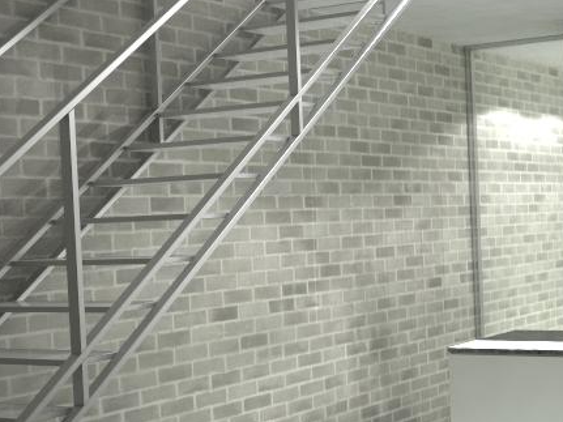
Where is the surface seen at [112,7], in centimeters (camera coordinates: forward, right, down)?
(585, -81, -99)

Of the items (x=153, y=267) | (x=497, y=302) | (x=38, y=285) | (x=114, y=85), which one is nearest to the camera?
(x=153, y=267)

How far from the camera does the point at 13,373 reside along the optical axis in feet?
17.2

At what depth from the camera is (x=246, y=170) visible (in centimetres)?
665

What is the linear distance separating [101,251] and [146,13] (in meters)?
1.24

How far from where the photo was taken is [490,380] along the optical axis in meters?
6.06

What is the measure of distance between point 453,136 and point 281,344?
8.75ft

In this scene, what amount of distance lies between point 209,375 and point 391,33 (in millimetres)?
2952

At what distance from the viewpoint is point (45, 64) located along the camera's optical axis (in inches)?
216

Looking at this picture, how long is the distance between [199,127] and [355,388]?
217 centimetres

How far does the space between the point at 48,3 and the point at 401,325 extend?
140 inches

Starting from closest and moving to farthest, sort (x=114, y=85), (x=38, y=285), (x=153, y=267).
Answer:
(x=153, y=267) < (x=38, y=285) < (x=114, y=85)

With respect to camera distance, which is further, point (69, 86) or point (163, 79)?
point (163, 79)

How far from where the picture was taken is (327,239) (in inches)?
287

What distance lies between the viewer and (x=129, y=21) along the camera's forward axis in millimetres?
5940

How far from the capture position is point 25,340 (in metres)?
5.31

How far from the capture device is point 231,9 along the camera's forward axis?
6603 mm

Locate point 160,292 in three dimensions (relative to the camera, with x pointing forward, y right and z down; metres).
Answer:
(6.02, -0.61, 0.42)

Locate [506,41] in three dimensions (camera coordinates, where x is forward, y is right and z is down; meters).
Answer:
(8.73, 1.70, -1.30)

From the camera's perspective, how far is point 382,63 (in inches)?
312

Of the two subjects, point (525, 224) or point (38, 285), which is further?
point (525, 224)

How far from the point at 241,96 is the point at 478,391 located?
83.5 inches

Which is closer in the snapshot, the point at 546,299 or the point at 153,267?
the point at 153,267
